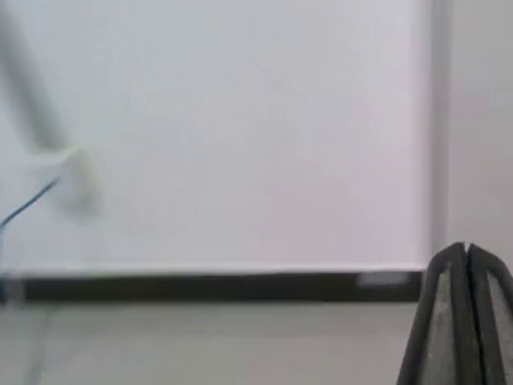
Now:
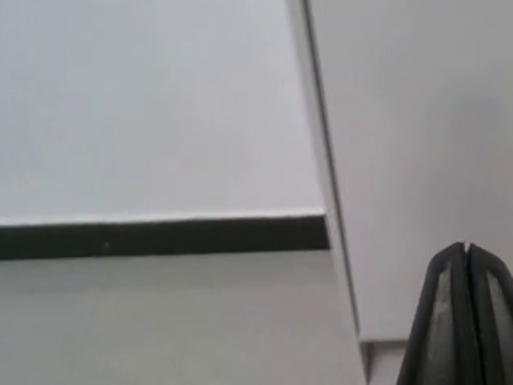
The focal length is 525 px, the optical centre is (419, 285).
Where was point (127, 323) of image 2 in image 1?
[233, 352]
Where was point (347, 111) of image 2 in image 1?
[466, 154]
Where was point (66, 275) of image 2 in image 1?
[182, 314]
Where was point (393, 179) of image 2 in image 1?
[490, 206]
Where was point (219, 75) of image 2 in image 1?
[337, 152]
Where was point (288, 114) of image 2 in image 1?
[384, 183]
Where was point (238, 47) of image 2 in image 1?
[355, 131]
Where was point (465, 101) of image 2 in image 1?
out of view
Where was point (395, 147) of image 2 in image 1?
[494, 181]
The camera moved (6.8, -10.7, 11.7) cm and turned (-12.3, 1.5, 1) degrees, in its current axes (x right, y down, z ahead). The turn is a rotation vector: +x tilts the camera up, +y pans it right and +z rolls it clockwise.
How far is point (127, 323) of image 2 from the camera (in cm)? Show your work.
In image 1: (233, 352)
Lens distortion: small
With the camera's turn undone = (233, 352) rotated by (12.3, -1.5, -1) degrees = (219, 242)
Parallax in x = 219 - 127 = 92 px
Pixels from centre = 219 - 419 = -200 px
Depth = (focal length * move right - pixels from centre * move ahead) / parallax = (525 * 6.8 - (-200) * 11.7) / 92 = (3570 - (-2340)) / 92 = 5910 / 92 = 64.2 cm
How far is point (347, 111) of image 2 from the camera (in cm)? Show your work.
In image 1: (466, 154)
Lens distortion: small
With the camera's turn undone = (466, 154) rotated by (12.3, -1.5, -1) degrees = (452, 25)
Parallax in x = 452 - 347 = 105 px
Pixels from centre = 452 - 419 = 33 px
Depth = (focal length * move right - pixels from centre * move ahead) / parallax = (525 * 6.8 - 33 * 11.7) / 105 = (3570 - 386.1) / 105 = 3183.9 / 105 = 30.3 cm
